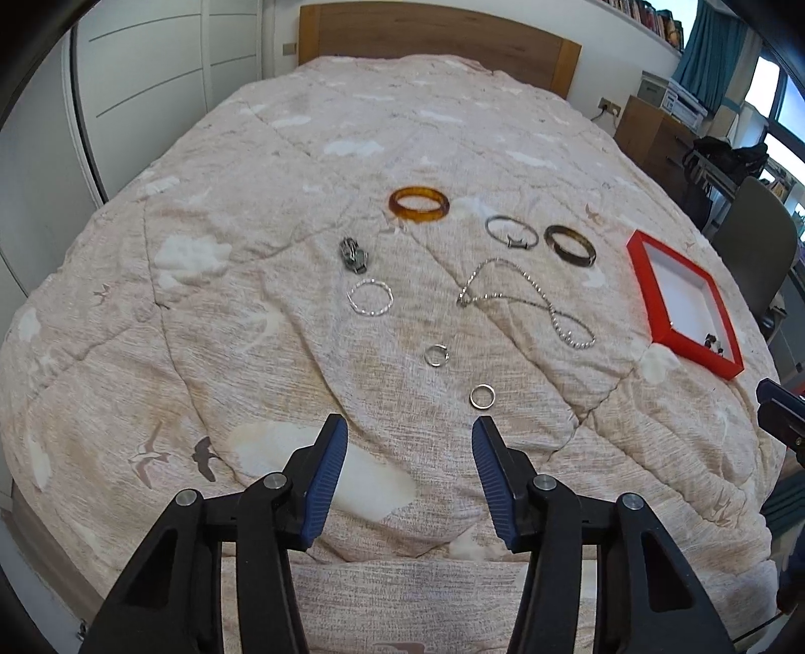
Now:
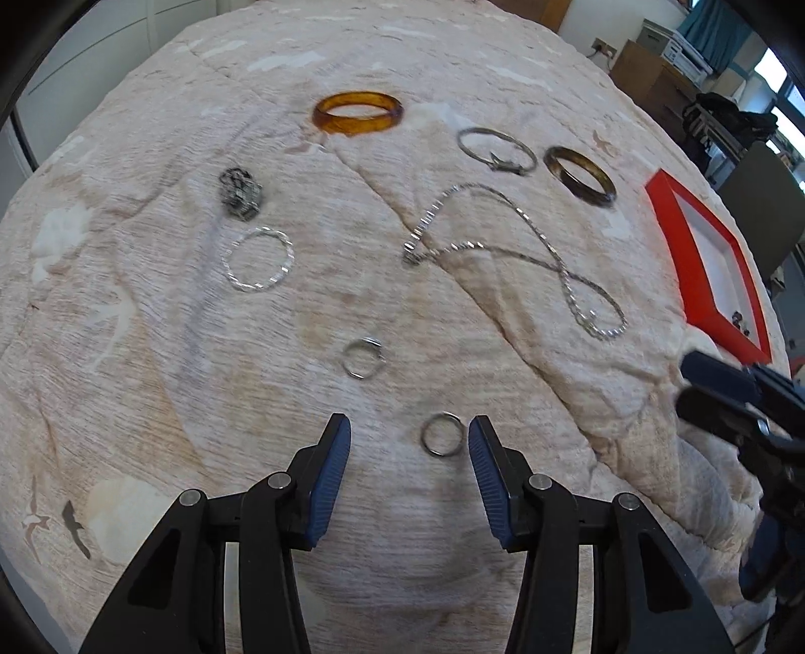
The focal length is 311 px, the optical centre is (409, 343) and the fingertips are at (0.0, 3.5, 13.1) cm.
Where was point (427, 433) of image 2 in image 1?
[473, 397]
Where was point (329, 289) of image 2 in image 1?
[416, 317]
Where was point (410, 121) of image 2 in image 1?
[454, 213]
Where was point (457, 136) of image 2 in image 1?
[485, 223]
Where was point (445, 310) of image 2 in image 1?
[481, 330]
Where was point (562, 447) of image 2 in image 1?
[552, 406]
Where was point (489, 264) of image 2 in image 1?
[506, 306]
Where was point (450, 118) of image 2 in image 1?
[480, 210]
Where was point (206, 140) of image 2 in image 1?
[320, 214]
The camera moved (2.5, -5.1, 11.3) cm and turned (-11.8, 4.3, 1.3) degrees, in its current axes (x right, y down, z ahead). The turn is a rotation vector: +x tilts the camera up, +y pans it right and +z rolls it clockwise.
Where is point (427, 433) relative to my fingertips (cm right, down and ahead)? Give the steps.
Match in image 1: (473, 397)
Lens distortion: small
Without the rotation = (473, 397) rotated by (11.8, -4.3, -1.3) degrees = (449, 331)
Parallax in y = 331 - 433 = -102 px
Pixels from centre = 331 - 343 = -12 px
Depth = (focal length × move down - pixels from centre × move ahead) / parallax = (311 × (-5.1) - (-12) × 11.3) / (-102) = (-1586.1 - (-135.6)) / (-102) = -1450.5 / (-102) = 14.2 cm
Right of the camera = (x - centre x) × depth / focal length = (427 - 409) × 14.2 / 311 = 0.8 cm
Down from the camera = (y - centre y) × depth / focal length = (433 - 343) × 14.2 / 311 = 4.1 cm
From the fingertips = (right, down, depth) - fingertips = (0.8, 4.1, 14.2) - (0.0, 3.5, 13.1) = (0.8, 0.6, 1.1) cm
Between the fingers? maybe
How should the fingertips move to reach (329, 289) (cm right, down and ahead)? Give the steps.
Match in image 1: (416, 317)
Lens distortion: small
Without the rotation = (416, 317) rotated by (11.8, -4.3, -1.3) degrees = (391, 250)
Parallax in x = 391 - 329 = 62 px
Pixels from centre = 391 - 409 = -18 px
Depth = (focal length × move right - pixels from centre × move ahead) / parallax = (311 × 2.5 - (-18) × 11.3) / 62 = (777.5 - (-203.4)) / 62 = 980.9 / 62 = 15.8 cm
Right of the camera ≈ -4.2 cm
Down from the camera ≈ -2.9 cm
From the fingertips = (right, down, depth) - fingertips = (-4.2, -2.9, 15.8) - (0.0, 3.5, 13.1) = (-4.2, -6.4, 2.7) cm
Between the fingers? no
